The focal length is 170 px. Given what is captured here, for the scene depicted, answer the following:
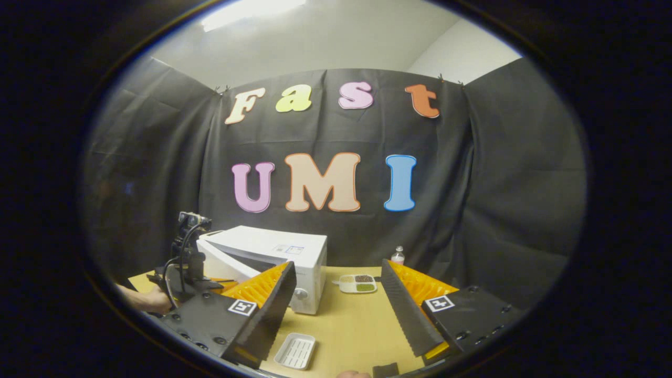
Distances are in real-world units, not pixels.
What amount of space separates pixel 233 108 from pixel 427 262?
166.1 cm

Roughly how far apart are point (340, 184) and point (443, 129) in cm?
71.0

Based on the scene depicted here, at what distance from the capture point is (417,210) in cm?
79.7

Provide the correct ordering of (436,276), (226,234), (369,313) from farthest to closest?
(436,276)
(226,234)
(369,313)

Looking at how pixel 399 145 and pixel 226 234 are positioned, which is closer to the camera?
pixel 226 234

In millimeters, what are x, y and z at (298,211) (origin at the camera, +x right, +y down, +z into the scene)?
(-195, 110, 822)

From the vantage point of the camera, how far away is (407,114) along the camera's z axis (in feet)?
2.60

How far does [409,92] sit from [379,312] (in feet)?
4.12

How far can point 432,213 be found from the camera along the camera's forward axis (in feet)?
2.56

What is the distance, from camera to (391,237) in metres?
0.81

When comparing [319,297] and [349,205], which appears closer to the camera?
[319,297]

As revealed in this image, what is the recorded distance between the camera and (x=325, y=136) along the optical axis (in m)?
0.82

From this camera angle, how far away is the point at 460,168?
77.5cm

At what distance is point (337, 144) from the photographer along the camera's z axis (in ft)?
2.67

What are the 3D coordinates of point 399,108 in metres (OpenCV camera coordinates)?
(0.348, -0.534, 0.794)

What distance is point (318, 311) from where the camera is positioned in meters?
0.44

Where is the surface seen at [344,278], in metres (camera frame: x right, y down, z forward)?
(0.030, 0.438, 0.664)

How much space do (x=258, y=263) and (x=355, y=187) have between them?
1.866 feet

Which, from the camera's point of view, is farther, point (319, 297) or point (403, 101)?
point (403, 101)

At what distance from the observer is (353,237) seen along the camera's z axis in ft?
2.66

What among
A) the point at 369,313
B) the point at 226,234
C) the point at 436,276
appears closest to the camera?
the point at 369,313

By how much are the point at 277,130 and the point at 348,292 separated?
0.96 meters

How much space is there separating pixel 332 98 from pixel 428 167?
26.87 inches
